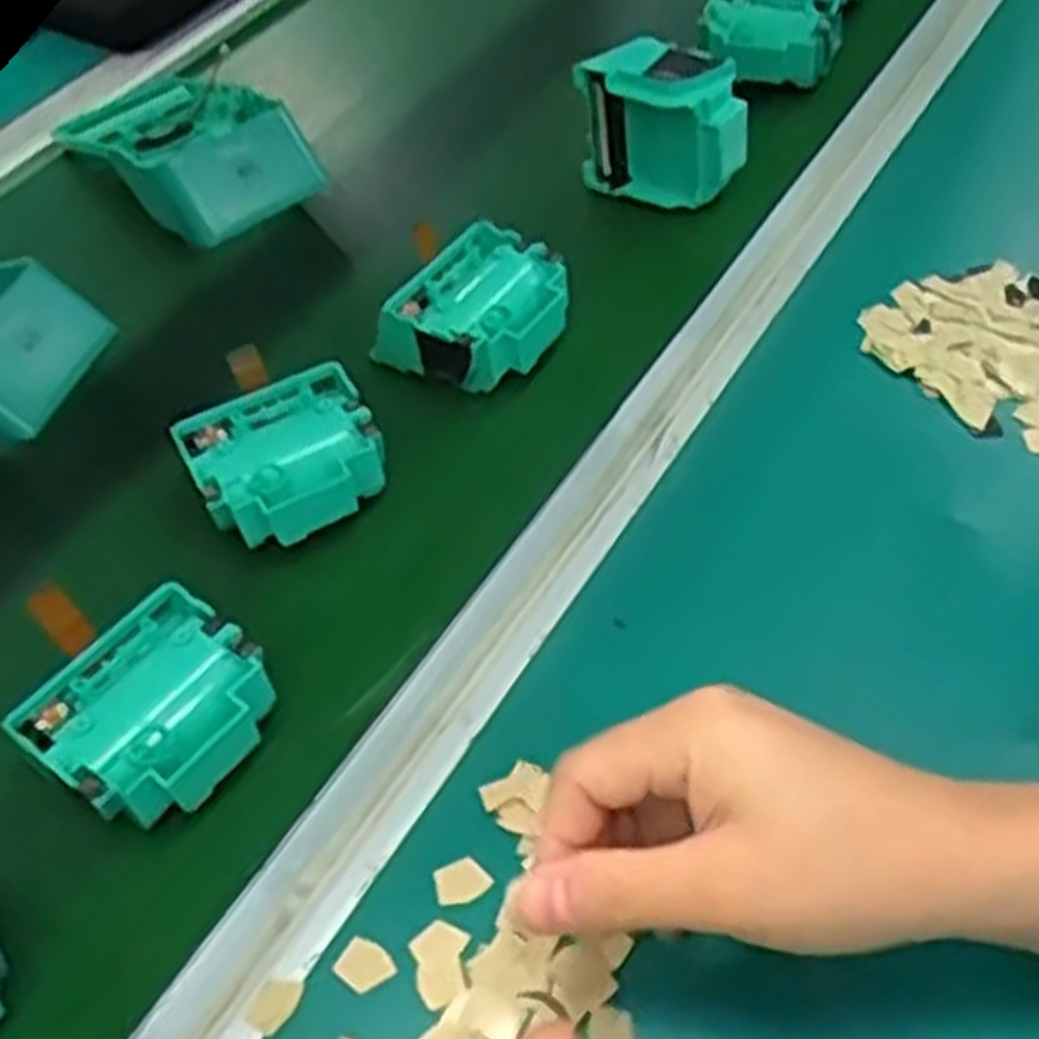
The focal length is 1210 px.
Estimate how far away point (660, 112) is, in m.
0.597
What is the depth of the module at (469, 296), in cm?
55.7
